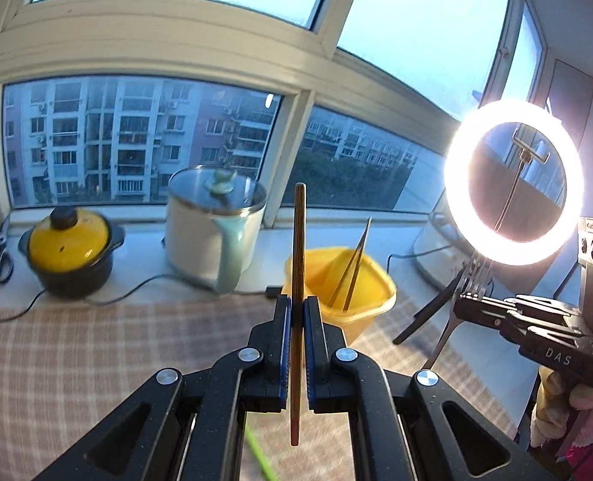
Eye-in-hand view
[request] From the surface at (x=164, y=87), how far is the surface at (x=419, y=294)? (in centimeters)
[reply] 72.6 centimeters.
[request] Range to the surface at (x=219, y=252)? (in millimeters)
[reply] 383 millimeters.
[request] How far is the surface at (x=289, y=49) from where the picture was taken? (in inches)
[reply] 15.4 inches.
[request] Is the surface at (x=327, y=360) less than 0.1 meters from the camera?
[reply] Yes.
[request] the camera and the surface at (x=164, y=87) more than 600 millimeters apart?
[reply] No.
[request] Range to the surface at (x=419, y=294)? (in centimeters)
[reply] 59.4 centimeters.
